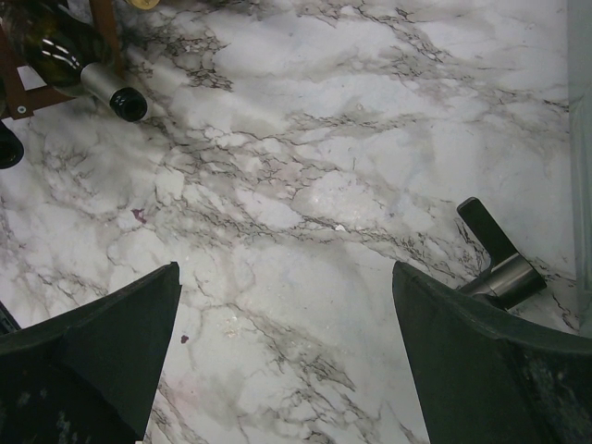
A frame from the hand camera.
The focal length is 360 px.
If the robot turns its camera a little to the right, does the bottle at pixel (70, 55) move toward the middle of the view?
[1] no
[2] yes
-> [1] no
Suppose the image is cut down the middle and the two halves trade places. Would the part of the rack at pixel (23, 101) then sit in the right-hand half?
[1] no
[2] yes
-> [2] yes
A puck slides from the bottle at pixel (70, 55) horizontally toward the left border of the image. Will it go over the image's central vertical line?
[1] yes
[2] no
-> [2] no
